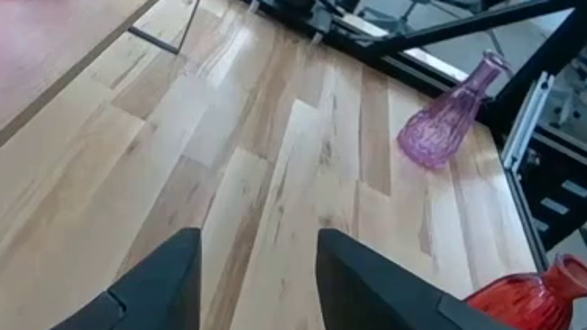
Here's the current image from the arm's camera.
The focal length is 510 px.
Question: In the direction the gripper is pointing, would moving 0.55 m leave the fingertips short of the red vase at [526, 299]?
Answer: No

Question: Would the fingertips undershoot the vase lip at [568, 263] if the gripper advanced 0.1 m?
Answer: Yes

Question: As seen from the wrist camera, should the vase lip be pushed left or right so that it lines up with the gripper?
Answer: Left

Question: Move the red vase, not the camera: which way, horizontally, gets it centred in the image?
Answer: Left

